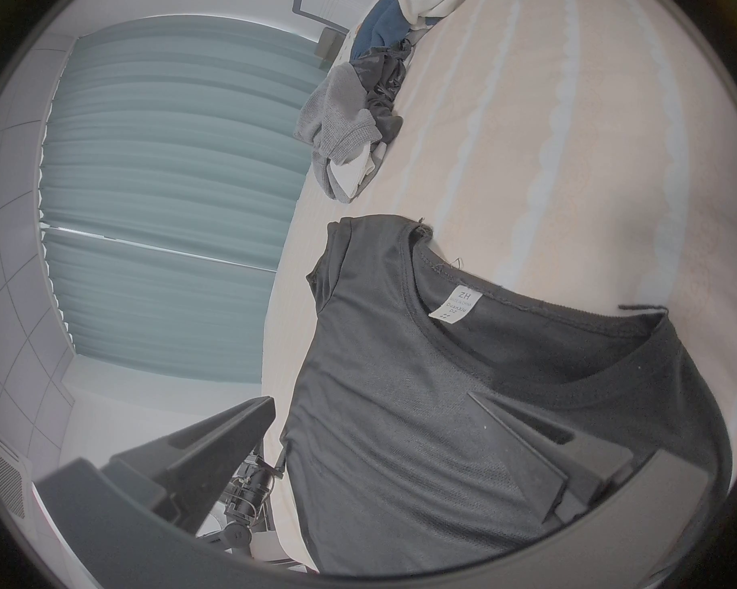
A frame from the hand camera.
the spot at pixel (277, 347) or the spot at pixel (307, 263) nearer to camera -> the spot at pixel (307, 263)
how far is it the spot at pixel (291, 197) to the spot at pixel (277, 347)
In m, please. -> roughly 1.10 m
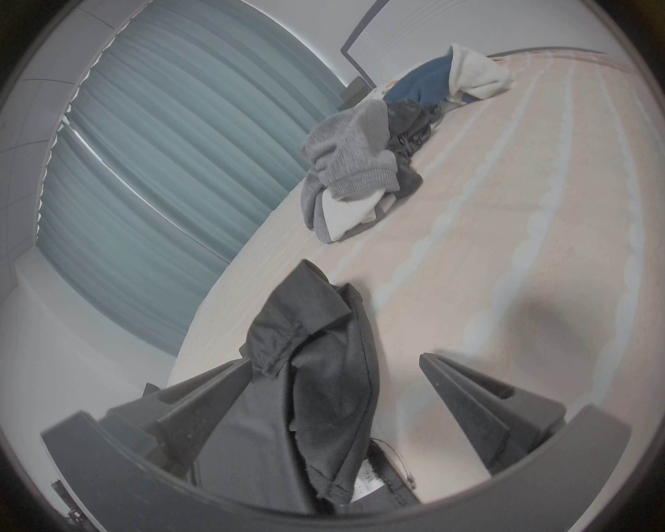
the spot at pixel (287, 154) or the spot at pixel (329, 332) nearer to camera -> the spot at pixel (329, 332)
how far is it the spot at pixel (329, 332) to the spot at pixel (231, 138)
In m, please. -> roughly 1.49 m
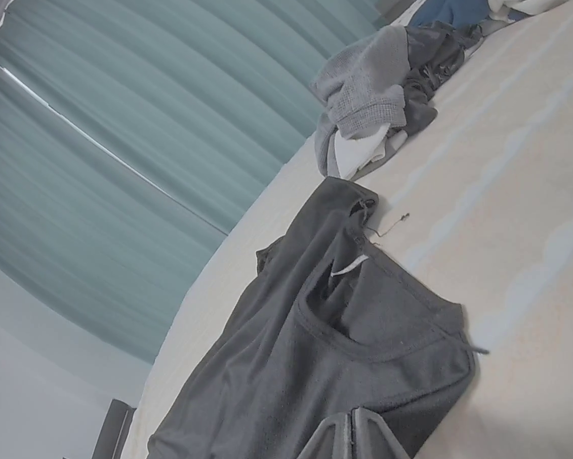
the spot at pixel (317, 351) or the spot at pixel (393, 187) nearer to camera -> the spot at pixel (317, 351)
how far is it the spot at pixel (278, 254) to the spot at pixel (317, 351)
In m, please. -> roughly 0.17 m
